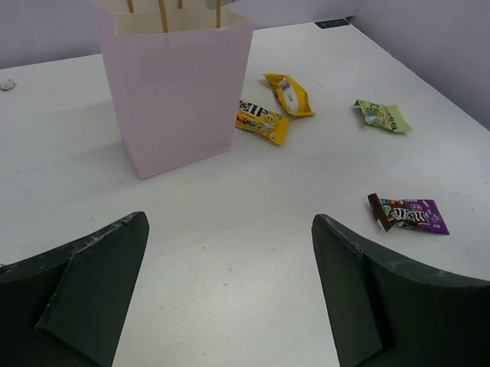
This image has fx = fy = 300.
is the dark purple packet on the gripper's right side
(Y/N)

Y

tcp to the dark purple packet along the approach axis, how far

Still 0.173 m.

Fingertips to the bag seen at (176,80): how far?

My estimate: 0.235 m.

